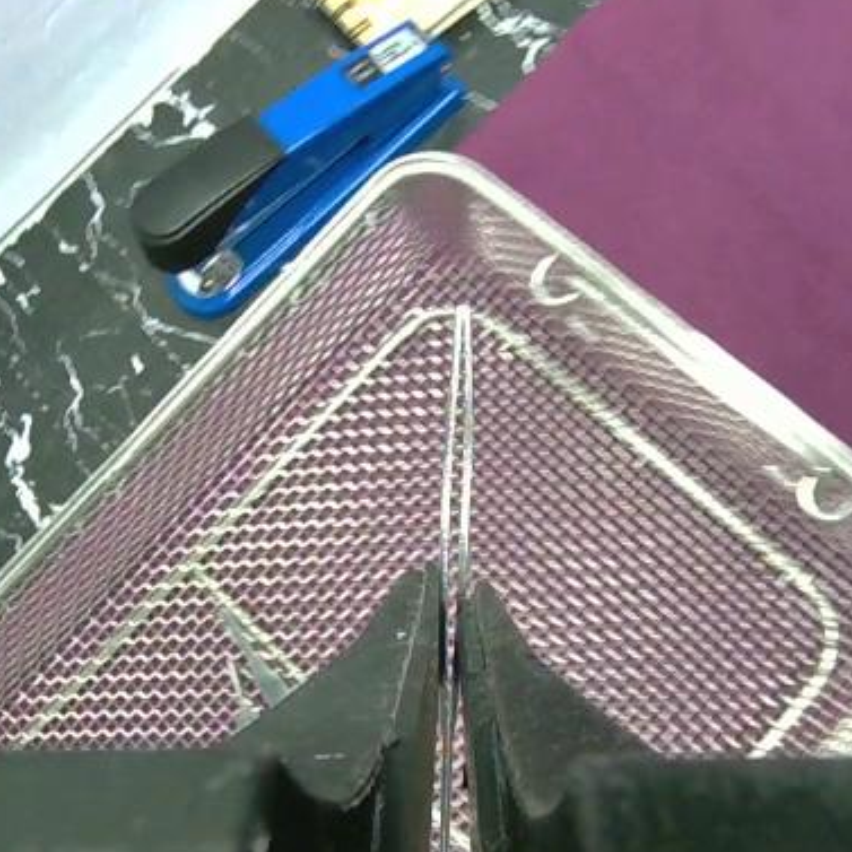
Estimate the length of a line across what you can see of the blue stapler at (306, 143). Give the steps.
True size ≈ 13.9 cm
Endpoints: (165, 271), (424, 38)
Apparent size = √((424 − 165)² + (271 − 38)²) = 348 px
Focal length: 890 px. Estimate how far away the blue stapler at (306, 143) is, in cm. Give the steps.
Depth = focal length × true size / apparent size = 890 × 13.9 / 348 = 35.5 cm
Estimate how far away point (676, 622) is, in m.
0.330
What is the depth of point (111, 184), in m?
0.399
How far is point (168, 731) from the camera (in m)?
0.342
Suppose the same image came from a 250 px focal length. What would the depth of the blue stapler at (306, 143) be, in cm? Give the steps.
Depth = focal length × true size / apparent size = 250 × 13.9 / 348 = 10.0 cm
